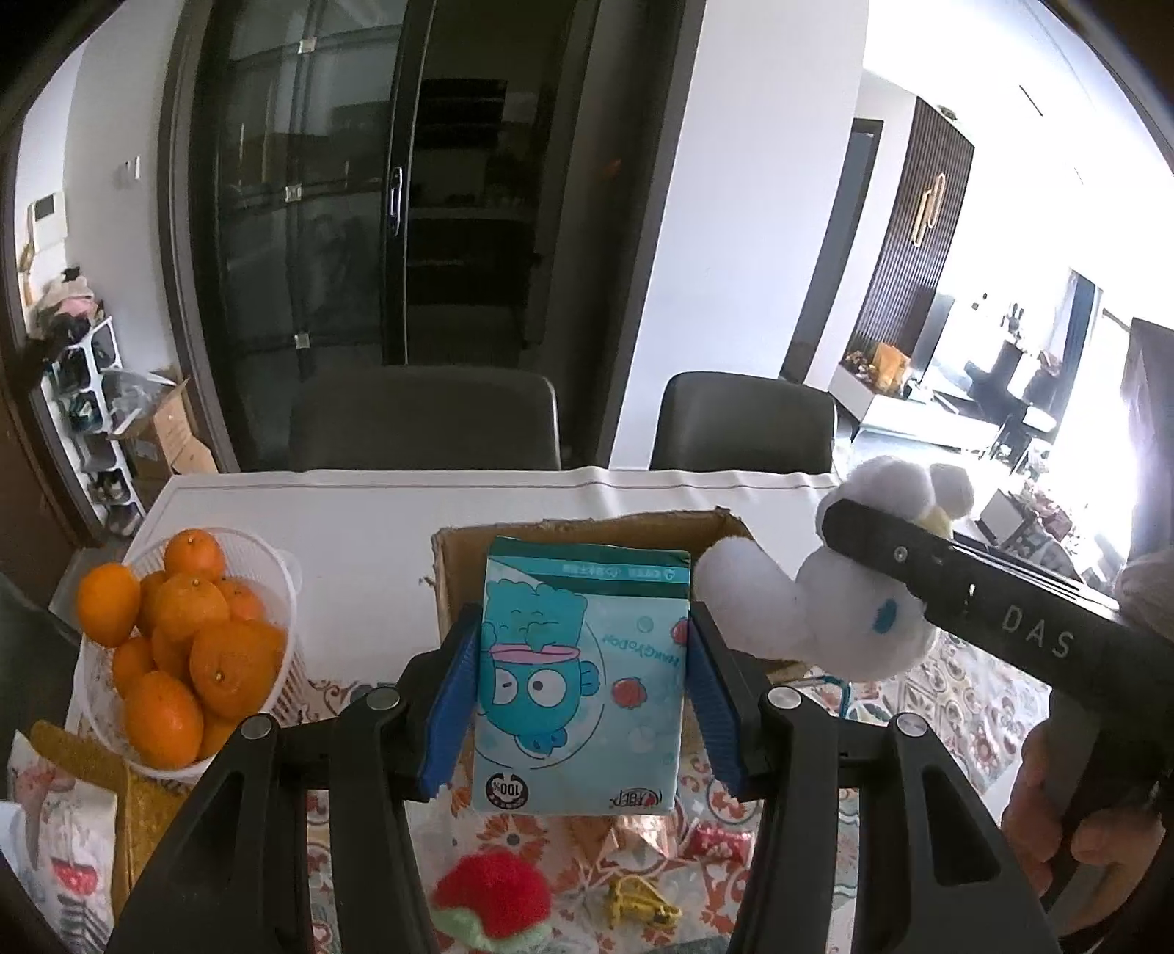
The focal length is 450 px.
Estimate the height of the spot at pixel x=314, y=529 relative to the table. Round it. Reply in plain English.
Its height is 0 inches.
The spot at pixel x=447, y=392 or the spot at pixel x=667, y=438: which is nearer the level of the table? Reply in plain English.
The spot at pixel x=667, y=438 is lower.
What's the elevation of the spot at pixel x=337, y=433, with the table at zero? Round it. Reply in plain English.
It's 2 inches up.
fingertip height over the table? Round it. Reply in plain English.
The tips are 10 inches up.
